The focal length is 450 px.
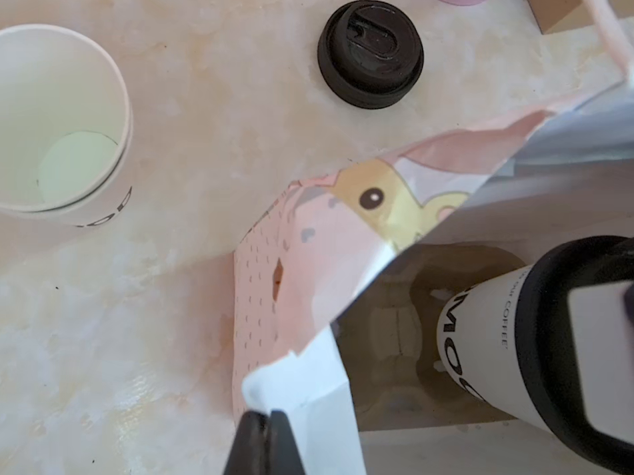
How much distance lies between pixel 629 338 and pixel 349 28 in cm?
31.5

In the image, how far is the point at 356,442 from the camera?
106 millimetres

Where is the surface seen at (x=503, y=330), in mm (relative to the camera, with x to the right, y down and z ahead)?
(72, 33, 194)

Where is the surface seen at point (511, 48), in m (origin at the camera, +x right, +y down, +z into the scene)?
(0.181, -0.168, 0.429)

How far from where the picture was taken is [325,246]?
0.358 feet

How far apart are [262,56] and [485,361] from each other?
0.886 feet

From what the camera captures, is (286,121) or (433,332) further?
(286,121)

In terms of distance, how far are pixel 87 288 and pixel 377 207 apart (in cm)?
26.6

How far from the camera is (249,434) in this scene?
89 mm

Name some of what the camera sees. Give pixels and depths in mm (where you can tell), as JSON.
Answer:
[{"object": "gift bag", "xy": [325, 228], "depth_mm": 112}, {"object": "paper cup", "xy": [485, 339]}]

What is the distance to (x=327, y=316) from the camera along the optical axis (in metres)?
0.101

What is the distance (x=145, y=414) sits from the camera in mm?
306

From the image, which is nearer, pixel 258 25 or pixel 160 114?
pixel 160 114

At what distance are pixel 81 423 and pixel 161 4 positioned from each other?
301 mm

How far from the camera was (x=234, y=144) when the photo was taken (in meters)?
0.345

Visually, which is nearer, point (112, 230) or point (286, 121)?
point (112, 230)

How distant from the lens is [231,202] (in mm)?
339

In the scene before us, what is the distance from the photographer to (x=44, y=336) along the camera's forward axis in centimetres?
29.3
